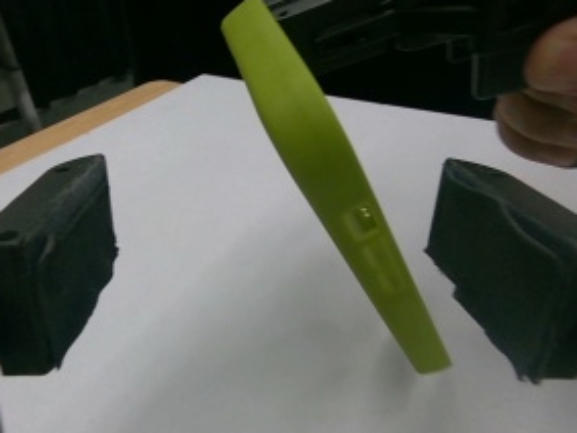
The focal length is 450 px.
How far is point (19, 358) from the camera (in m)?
0.08
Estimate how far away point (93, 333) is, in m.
0.25
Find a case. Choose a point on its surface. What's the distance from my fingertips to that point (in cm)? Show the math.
Where the fingertips would meet: at (280, 210), depth ≈ 11.2 cm
Case: at (318, 160), depth ≈ 11.0 cm
Forward = object depth − fingertip depth = 11.0 − 11.2 = -0.2 cm
Right of the fingertips ≈ 0.9 cm
Down from the fingertips ≈ -1.3 cm
Total distance = √(forward² + right² + down²) = √((-0.2)² + 0.9² + (-1.3)²) = 1.6 cm
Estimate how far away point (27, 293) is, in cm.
7.7
